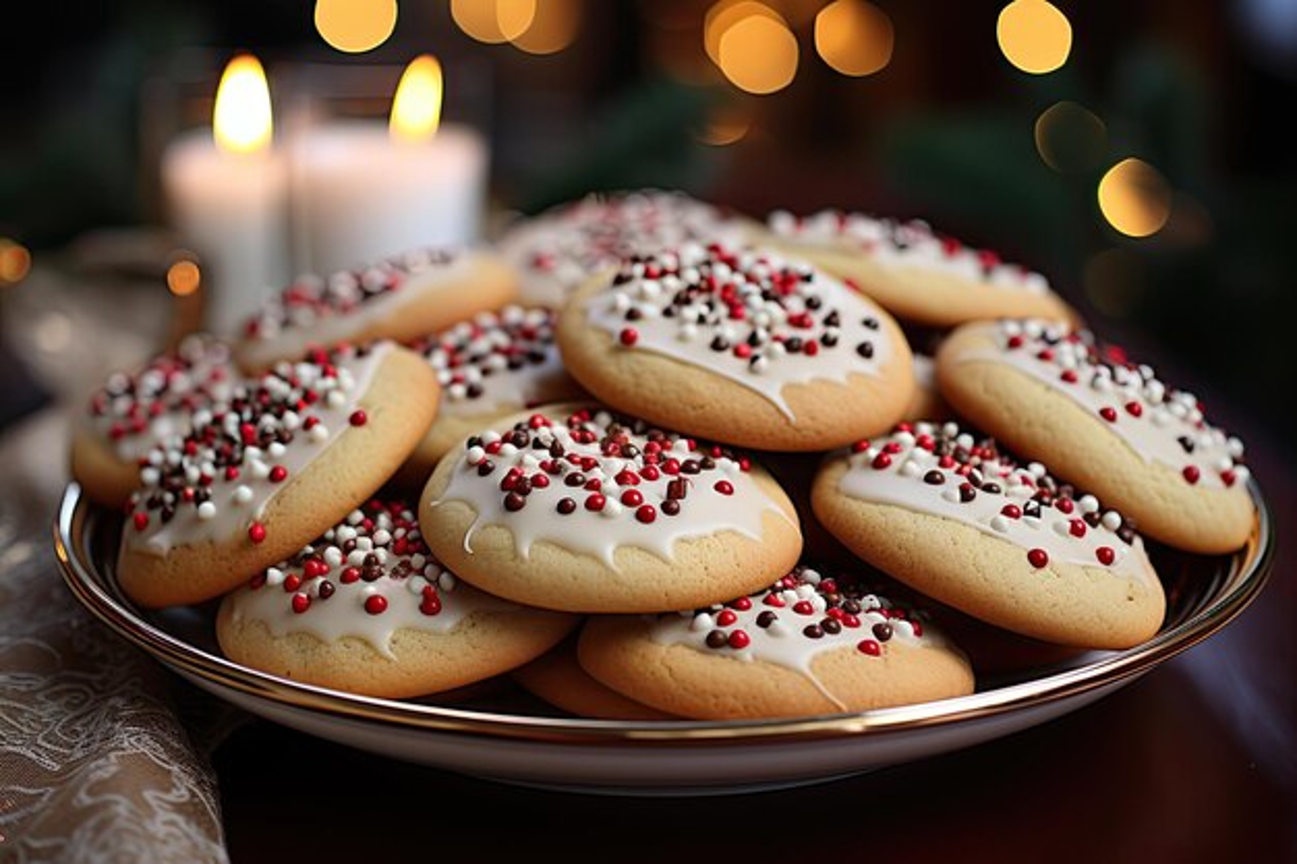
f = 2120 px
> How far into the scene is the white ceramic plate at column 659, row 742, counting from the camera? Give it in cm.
38.0 centimeters.
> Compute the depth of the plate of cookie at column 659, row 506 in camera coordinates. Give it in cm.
42.5 centimeters.
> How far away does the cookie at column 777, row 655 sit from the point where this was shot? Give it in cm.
40.6 centimeters.
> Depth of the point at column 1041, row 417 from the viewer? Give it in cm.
46.1 centimeters.
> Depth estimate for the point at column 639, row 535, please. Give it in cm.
41.6 centimeters.
